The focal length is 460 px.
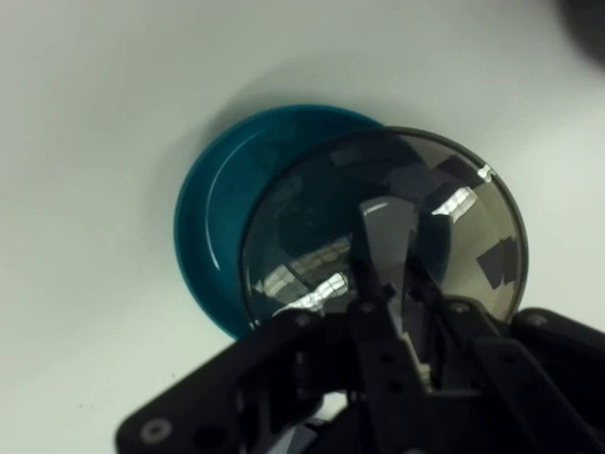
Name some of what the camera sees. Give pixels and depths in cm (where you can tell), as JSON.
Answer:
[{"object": "shallow teal pan", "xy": [212, 208], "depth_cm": 21.5}, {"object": "smoky see-through round lid", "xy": [303, 208]}]

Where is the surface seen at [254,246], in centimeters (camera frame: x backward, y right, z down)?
(-18.5, -1.9, 0.8)

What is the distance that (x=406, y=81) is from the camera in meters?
0.192

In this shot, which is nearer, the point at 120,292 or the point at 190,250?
the point at 190,250

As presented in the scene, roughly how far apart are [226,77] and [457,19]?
96mm

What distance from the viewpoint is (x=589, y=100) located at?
191 mm

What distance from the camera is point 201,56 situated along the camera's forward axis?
19.4 centimetres

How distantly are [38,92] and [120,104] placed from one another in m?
0.037

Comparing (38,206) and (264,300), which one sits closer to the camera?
(264,300)

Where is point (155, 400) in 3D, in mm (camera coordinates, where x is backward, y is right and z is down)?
(-92, -29, 35)

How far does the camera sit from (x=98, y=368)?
0.831 ft

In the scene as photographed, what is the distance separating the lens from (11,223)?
226 mm

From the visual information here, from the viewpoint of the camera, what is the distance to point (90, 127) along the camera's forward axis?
207 millimetres

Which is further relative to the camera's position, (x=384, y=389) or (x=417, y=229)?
(x=417, y=229)

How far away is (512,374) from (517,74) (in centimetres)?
14.1

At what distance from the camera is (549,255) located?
21.5 centimetres

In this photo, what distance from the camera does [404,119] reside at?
0.198 meters

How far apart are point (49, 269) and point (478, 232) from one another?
205 millimetres
